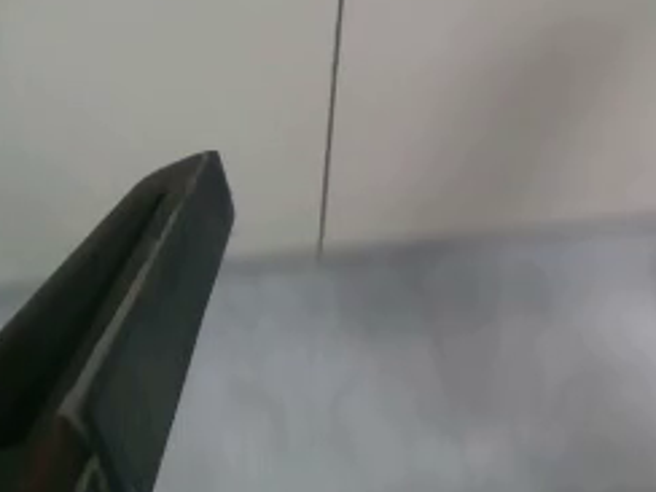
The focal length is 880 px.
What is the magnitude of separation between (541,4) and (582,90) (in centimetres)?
11.7

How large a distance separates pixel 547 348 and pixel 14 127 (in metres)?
0.57

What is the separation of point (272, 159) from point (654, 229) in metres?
0.53

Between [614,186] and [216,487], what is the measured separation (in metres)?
0.47

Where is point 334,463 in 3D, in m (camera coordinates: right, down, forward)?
(0.012, 0.210, 0.874)

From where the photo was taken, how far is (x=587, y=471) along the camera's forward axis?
88.1cm

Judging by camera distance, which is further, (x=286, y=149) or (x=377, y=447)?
(x=377, y=447)

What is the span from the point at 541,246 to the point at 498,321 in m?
0.11

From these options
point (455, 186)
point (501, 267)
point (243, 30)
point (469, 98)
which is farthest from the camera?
point (501, 267)

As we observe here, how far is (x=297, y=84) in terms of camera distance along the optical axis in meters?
0.65

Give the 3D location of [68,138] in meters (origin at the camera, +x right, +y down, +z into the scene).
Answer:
(-0.176, -0.077, 0.661)

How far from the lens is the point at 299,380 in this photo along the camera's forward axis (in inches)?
35.69

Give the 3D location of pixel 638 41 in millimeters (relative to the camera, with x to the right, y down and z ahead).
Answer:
(243, -161, 655)

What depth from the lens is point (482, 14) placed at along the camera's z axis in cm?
60.8

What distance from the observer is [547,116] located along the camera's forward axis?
0.72 metres

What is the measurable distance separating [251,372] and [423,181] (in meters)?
0.27

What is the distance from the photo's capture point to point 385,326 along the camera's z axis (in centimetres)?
93.8

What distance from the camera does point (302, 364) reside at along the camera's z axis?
0.91 meters

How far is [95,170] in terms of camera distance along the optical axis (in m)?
0.69

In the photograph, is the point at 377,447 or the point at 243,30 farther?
the point at 377,447

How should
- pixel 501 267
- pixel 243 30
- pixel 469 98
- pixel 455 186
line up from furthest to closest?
pixel 501 267 → pixel 455 186 → pixel 469 98 → pixel 243 30

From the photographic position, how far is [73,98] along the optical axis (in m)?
0.63
